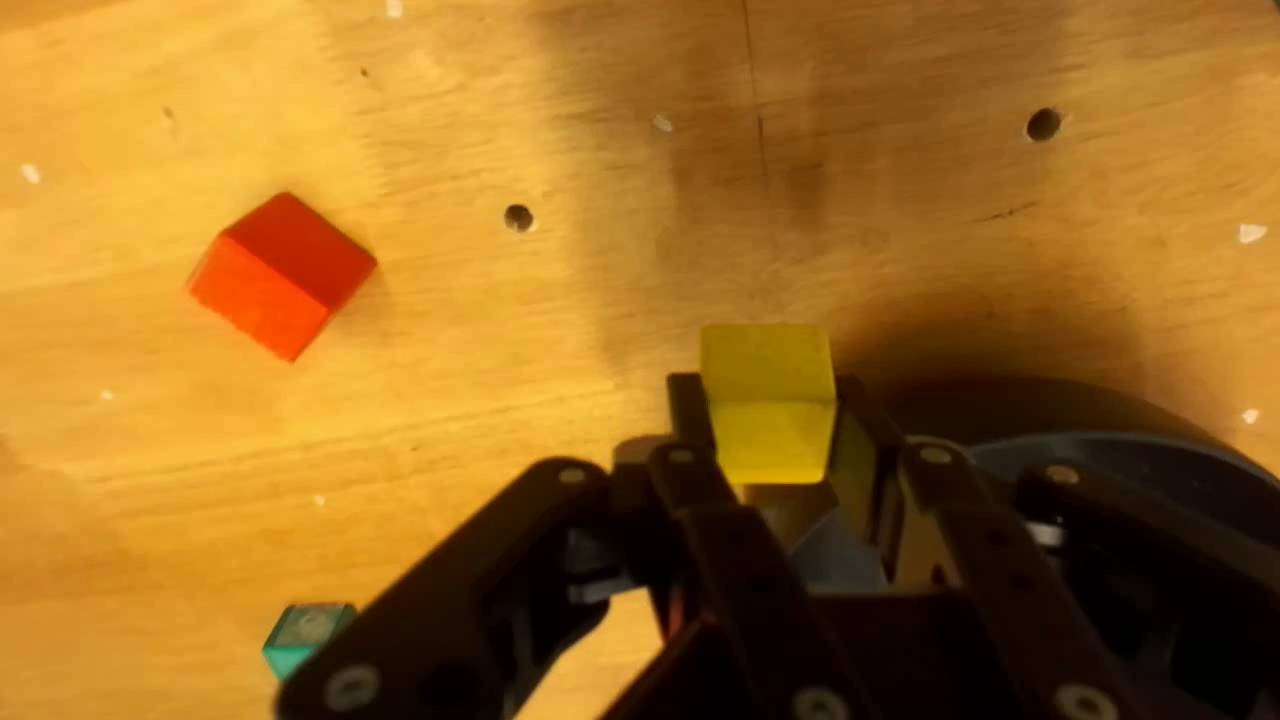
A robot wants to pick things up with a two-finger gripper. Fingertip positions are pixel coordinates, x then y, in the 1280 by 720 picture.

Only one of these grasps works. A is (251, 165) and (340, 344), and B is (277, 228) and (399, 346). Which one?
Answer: A

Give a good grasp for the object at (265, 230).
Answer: [[231, 211], [371, 308]]

